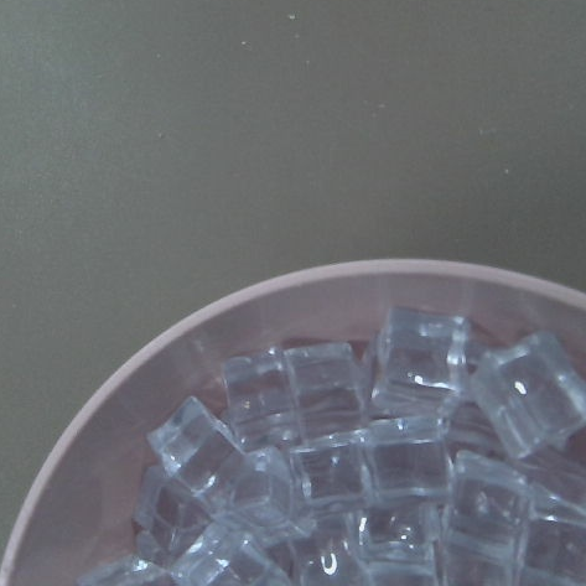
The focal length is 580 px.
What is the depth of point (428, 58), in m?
0.248
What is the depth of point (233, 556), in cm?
16.7
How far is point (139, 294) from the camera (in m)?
0.262
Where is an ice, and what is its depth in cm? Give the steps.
Pixel: (529, 390)
Opposite edges: (508, 349), (563, 438)
Apparent span = √((563 − 508)² + (438 − 349)²) = 105 px
Real span ≈ 2.5 cm
Distance from the camera = focal length × real span ÷ apparent span = 580 × 2.5 ÷ 105 = 13.8 cm
